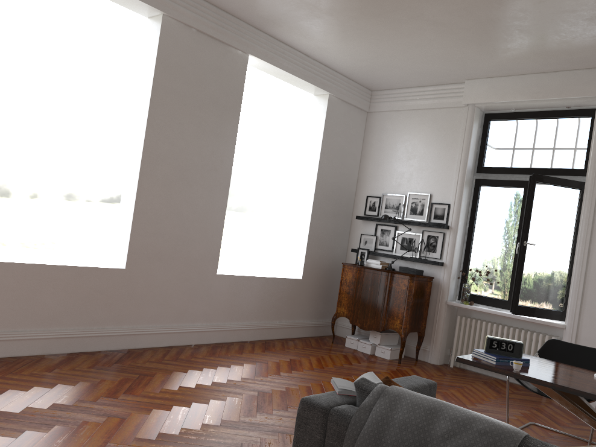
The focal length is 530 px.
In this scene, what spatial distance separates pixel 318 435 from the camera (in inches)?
108

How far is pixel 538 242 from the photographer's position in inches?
260

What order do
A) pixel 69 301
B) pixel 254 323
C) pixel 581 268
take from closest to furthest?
pixel 69 301 < pixel 581 268 < pixel 254 323

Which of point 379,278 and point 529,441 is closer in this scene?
point 529,441

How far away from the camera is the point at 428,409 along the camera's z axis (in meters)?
2.51

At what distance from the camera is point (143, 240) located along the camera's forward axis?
5873 mm

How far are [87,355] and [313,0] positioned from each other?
436 centimetres

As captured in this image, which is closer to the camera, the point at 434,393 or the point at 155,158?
the point at 434,393

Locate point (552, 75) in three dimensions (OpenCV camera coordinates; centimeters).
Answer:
(318, -185, 673)

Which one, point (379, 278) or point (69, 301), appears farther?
point (379, 278)

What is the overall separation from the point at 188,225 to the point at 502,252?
4216 millimetres

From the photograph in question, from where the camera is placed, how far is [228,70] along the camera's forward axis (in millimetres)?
6541

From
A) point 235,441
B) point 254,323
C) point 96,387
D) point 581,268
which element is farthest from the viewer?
point 254,323

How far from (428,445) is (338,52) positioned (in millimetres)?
5822

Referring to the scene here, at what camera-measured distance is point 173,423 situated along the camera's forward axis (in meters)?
3.89

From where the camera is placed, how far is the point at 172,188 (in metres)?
6.09

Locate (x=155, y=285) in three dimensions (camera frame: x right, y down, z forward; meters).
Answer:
(-1.61, 0.70, 6.04)

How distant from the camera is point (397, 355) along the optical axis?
7.45 meters

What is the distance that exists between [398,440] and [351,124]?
6553mm

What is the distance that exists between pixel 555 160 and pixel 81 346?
6.15 meters

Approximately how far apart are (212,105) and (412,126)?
3251 mm

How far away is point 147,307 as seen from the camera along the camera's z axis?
5988 millimetres

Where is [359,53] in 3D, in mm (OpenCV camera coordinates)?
(806, -2237, 7092)
